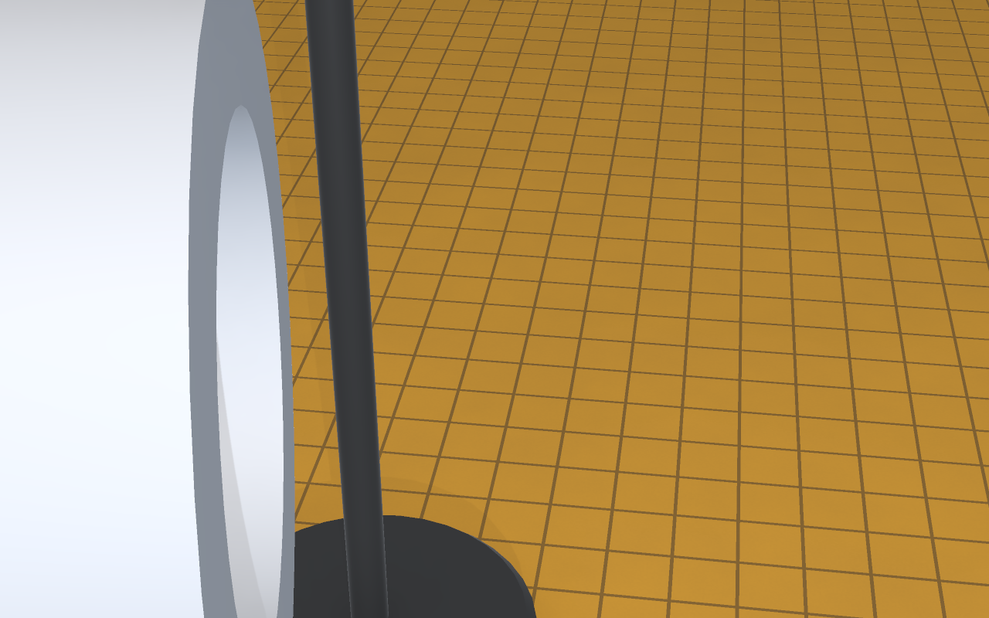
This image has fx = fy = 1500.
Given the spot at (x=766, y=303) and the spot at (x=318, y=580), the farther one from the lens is the spot at (x=766, y=303).
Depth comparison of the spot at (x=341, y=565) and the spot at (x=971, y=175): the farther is the spot at (x=971, y=175).
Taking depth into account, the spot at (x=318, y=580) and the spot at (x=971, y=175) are 42.5 centimeters apart.
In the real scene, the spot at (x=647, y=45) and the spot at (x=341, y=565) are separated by 49.6 centimeters, point to point.
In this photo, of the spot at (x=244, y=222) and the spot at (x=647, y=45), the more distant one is the spot at (x=647, y=45).
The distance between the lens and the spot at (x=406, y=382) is 59.2 centimeters.
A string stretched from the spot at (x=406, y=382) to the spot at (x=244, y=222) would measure 36.3 centimeters.
